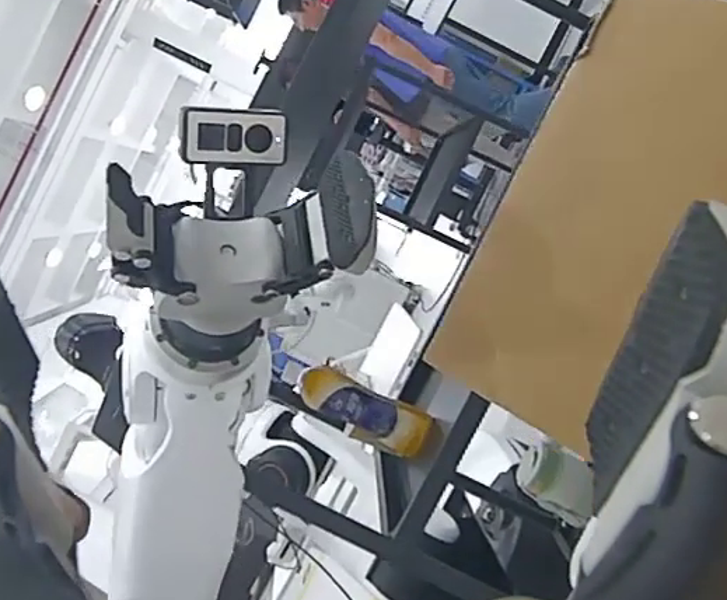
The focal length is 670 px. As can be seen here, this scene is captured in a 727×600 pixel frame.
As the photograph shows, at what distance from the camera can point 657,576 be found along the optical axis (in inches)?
2.73

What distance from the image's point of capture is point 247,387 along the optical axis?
46.2 cm

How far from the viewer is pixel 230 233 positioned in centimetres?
34.8

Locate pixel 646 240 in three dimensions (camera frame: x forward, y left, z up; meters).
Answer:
(0.314, -0.129, 0.023)

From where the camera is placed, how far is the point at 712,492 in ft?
0.237

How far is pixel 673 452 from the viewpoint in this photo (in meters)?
0.076

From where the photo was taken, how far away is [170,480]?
1.504 ft

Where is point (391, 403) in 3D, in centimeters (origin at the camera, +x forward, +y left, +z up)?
(93.4, -3.1, -14.4)

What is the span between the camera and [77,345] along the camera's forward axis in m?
1.669

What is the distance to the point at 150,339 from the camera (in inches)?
16.23

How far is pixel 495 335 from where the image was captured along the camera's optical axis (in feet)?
1.172

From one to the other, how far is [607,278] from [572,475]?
0.792 metres

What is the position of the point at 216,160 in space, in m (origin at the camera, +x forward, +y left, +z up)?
(0.396, 0.090, 0.077)

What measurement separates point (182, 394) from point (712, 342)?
15.57 inches
